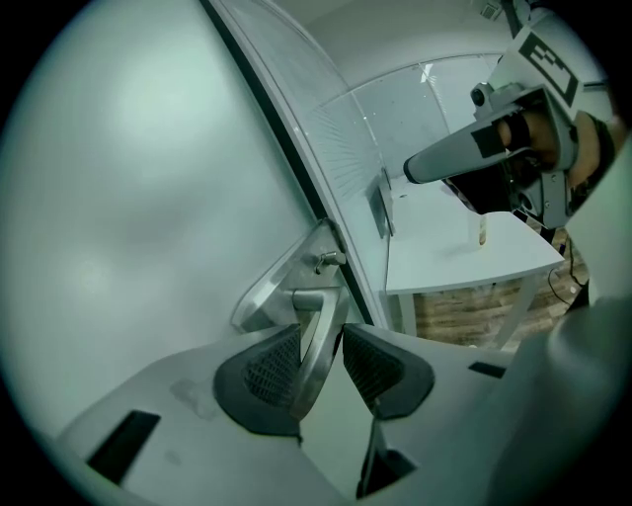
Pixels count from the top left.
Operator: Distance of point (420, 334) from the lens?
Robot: Depth: 98.1 centimetres.
